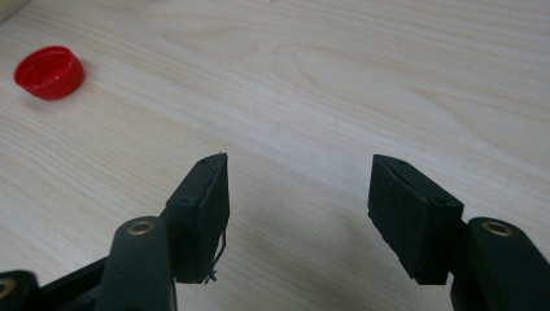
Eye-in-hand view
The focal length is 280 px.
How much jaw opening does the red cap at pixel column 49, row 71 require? 3.3 cm or so.
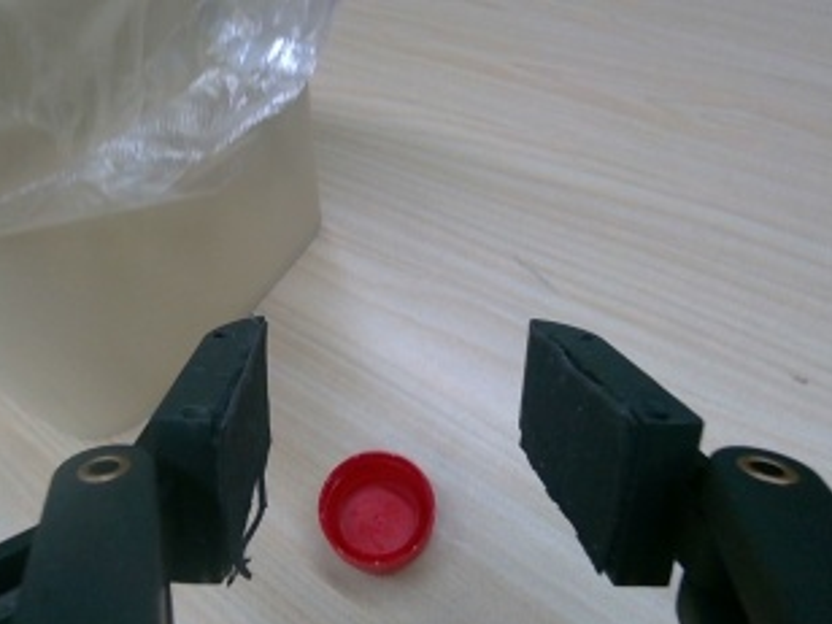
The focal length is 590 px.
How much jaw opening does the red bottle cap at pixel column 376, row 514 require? 3.2 cm or so.
